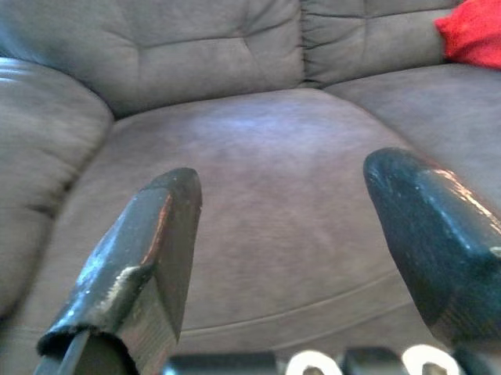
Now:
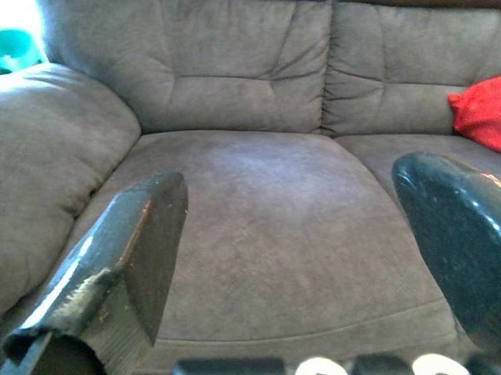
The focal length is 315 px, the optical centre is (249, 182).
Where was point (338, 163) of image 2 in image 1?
[333, 110]
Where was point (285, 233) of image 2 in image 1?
[292, 190]
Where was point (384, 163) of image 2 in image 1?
[381, 102]
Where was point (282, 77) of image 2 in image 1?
[256, 31]
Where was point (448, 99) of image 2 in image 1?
[436, 25]
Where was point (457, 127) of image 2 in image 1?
[450, 53]
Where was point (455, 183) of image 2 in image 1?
on the gripper
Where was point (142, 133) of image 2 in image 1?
[115, 118]
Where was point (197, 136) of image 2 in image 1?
[175, 110]
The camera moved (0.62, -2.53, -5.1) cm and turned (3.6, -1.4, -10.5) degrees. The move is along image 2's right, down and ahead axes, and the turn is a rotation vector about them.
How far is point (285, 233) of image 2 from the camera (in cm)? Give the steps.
Match in image 1: (292, 190)
Lens distortion: small
Without the rotation = (292, 190) rotated by (-3.6, 1.4, 10.5) degrees = (296, 218)
Disparity in y = 218 - 233 = -15 px
Pixels from centre = 218 - 182 = 36 px
Depth = (focal length × move down - pixels from centre × move ahead) / disparity = (315 × (-2.53) - 36 × (-5.1)) / (-15) = (-796.95 - (-183.6)) / (-15) = -613.35 / (-15) = 40.9 cm
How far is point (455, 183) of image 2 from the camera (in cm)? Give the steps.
Match in image 1: it moves with the camera, so can't triangulate
Estimated depth ≈ 7.2 cm
